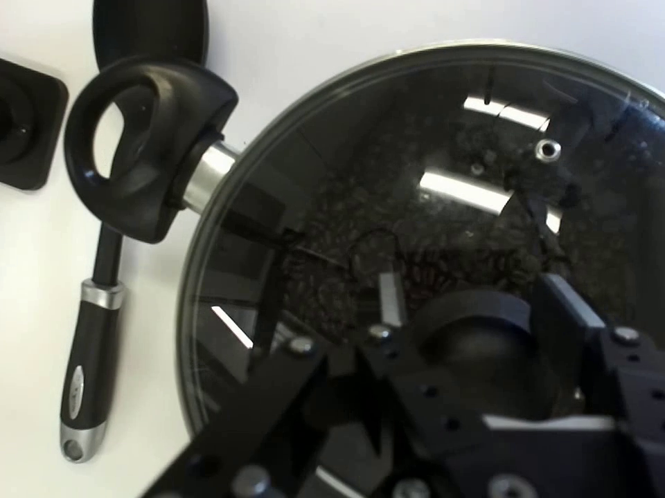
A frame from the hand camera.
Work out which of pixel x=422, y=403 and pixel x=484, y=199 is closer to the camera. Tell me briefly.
Pixel x=422, y=403, it seems.
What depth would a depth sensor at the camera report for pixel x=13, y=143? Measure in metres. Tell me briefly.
Somewhere near 0.345 metres.
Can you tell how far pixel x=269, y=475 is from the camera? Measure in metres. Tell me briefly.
0.088 metres.
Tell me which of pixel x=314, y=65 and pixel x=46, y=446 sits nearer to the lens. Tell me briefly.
Pixel x=314, y=65 is closer.
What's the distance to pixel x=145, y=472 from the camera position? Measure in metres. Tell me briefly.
The depth is 0.363 metres.
